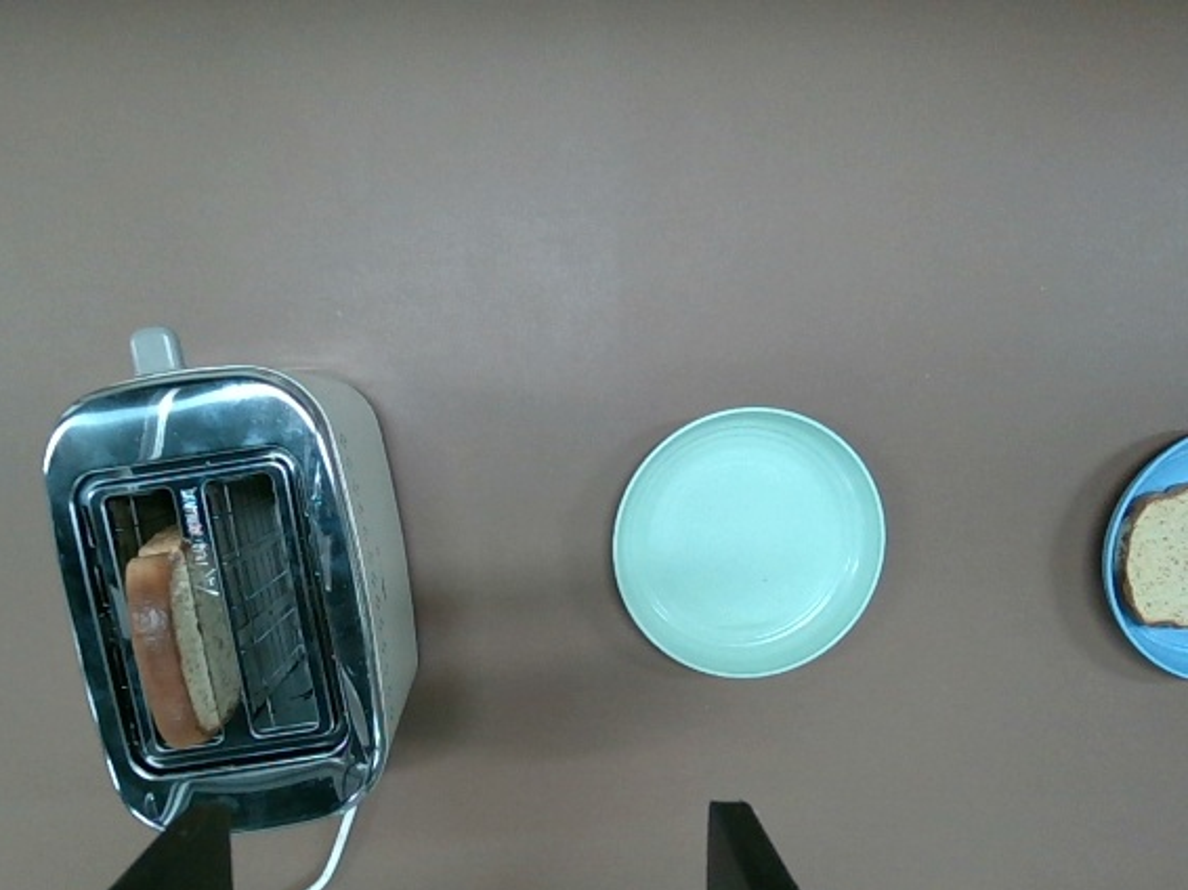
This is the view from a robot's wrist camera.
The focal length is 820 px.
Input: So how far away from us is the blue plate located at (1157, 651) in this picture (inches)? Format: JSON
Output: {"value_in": 23.9}
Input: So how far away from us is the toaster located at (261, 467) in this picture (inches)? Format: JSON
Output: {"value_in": 16.1}
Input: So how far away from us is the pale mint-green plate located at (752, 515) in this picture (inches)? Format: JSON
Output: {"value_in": 23.6}
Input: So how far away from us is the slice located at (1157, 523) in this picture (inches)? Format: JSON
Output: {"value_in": 23.4}
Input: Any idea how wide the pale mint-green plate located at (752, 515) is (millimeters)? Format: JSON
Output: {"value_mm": 197}
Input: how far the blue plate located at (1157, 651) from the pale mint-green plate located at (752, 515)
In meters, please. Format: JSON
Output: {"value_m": 0.326}
